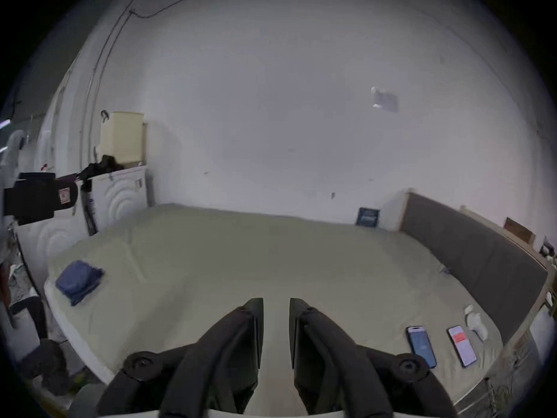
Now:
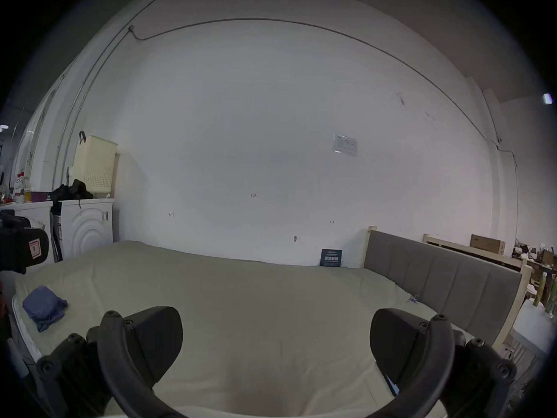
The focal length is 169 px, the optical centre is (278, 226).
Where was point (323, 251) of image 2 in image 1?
[360, 209]
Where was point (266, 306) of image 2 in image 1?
[303, 262]
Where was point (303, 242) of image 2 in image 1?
[340, 200]
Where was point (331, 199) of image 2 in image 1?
[370, 156]
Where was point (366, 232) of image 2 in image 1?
[405, 194]
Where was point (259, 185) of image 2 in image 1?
[296, 139]
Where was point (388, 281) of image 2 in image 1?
[423, 248]
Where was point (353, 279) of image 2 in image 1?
[389, 241]
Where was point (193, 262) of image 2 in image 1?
[230, 218]
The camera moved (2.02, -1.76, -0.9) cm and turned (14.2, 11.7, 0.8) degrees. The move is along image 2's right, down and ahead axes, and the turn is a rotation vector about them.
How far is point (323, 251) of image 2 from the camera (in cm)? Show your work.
Match in image 1: (360, 209)
Lens distortion: too large to triangulate
Depth ≈ 129.0 cm
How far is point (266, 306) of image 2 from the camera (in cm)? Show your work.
Match in image 1: (303, 262)
Lens distortion: too large to triangulate
Depth ≈ 62.1 cm
